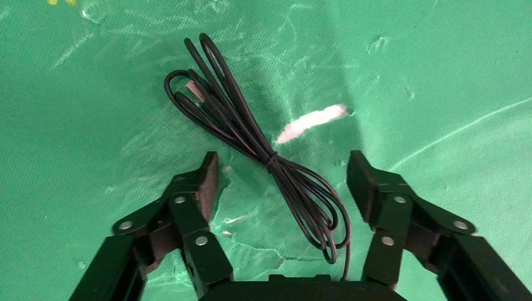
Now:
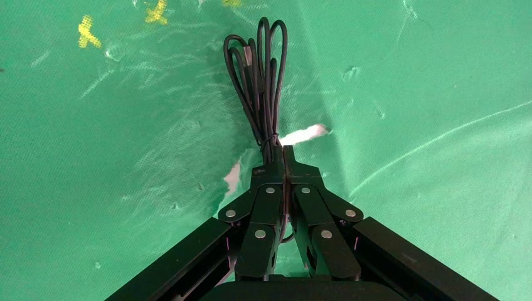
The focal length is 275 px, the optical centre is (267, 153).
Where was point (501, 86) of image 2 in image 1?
out of view
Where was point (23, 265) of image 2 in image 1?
out of view
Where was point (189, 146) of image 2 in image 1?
[185, 128]
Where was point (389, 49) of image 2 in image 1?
[424, 15]
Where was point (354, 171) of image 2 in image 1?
[377, 159]
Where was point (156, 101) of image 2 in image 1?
[146, 74]
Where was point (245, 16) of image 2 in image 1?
out of view
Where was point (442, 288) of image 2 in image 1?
on the gripper
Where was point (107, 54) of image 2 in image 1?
[84, 13]
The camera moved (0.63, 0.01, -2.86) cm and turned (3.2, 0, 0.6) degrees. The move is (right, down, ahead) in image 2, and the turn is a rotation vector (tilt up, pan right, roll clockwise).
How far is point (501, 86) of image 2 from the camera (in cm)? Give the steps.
Same point in image 1: out of view, so can't triangulate
Estimated depth ≈ 22.5 cm
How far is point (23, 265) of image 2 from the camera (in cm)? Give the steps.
Same point in image 1: out of view, so can't triangulate
Estimated depth ≈ 17.5 cm
